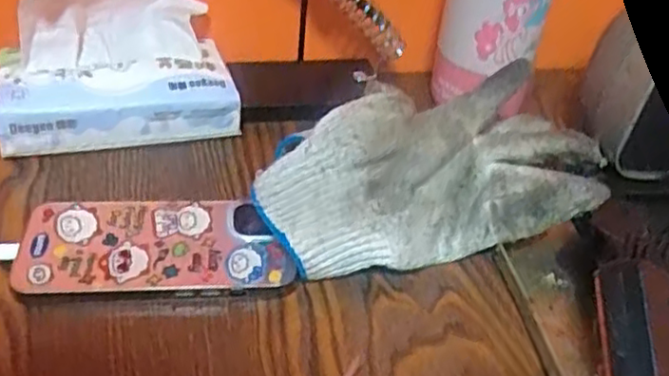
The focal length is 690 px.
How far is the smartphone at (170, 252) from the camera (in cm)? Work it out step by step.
Edges: (11, 265), (293, 260)
True span across the line of sight ≈ 15.1 cm
Span in the image = √((293 - 11)² + (265 - 260)²) = 282 px
Distance = focal length × true span / span in the image = 690 × 15.1 / 282 = 36.9 cm
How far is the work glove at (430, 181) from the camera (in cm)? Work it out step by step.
Edges: (275, 233), (588, 136)
True span across the line of sight ≈ 18.1 cm
Span in the image = √((588 - 275)² + (233 - 136)²) = 328 px
Distance = focal length × true span / span in the image = 690 × 18.1 / 328 = 38.1 cm
